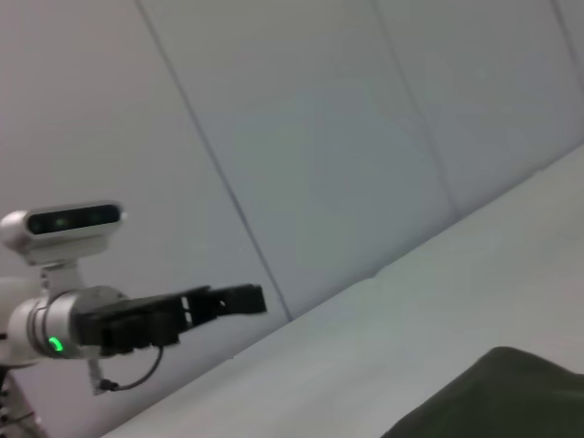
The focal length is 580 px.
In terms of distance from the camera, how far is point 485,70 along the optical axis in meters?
1.09

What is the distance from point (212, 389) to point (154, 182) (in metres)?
0.32

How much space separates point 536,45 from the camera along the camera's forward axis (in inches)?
44.45

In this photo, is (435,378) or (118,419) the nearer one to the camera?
(435,378)

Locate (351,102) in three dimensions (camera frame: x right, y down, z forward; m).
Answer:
(0.102, -0.201, 1.003)

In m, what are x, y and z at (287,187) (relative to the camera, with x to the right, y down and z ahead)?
(-0.007, -0.052, 0.968)

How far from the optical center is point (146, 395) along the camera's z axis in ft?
2.92

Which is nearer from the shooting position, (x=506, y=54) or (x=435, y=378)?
(x=435, y=378)

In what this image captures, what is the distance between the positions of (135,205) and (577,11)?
880 mm

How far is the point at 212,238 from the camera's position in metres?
0.92

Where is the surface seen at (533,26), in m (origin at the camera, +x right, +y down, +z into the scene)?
(0.464, -0.370, 1.124)

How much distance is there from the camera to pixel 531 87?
1133 mm

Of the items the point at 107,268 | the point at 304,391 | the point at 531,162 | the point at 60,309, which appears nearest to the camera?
the point at 60,309

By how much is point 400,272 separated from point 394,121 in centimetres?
27.5

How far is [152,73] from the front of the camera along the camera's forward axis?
0.88 meters

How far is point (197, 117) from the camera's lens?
35.81 inches

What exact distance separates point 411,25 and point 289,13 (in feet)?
0.76

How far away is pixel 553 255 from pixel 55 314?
0.59 m

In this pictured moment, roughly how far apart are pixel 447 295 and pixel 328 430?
276 millimetres

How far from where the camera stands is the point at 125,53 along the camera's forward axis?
34.04 inches

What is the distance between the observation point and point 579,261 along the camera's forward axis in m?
0.69

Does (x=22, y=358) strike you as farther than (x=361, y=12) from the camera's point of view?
No

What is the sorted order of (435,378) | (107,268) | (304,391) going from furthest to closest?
(107,268) > (304,391) > (435,378)
